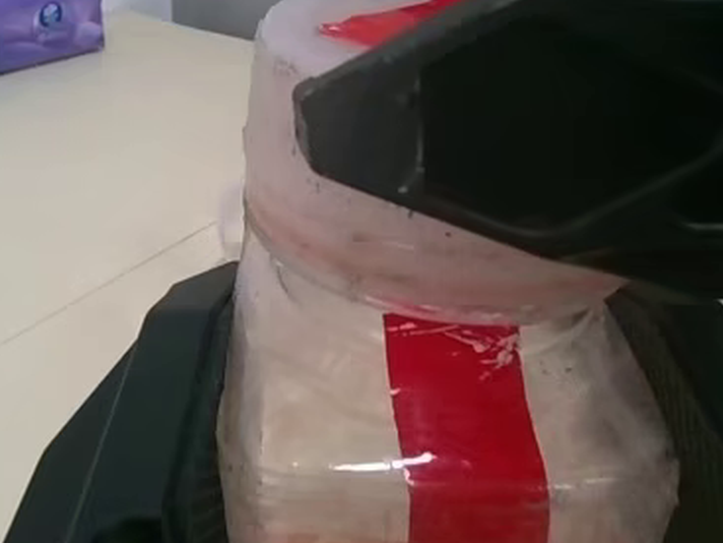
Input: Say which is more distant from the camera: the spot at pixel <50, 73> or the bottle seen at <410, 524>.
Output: the spot at pixel <50, 73>
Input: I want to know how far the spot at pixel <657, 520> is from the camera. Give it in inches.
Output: 2.6 in
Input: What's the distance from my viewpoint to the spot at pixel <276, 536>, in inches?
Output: 2.5 in
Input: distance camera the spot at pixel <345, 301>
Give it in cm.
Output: 6.9 cm
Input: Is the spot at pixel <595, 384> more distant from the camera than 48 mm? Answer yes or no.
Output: yes
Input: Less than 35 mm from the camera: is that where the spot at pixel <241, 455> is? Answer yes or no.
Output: no
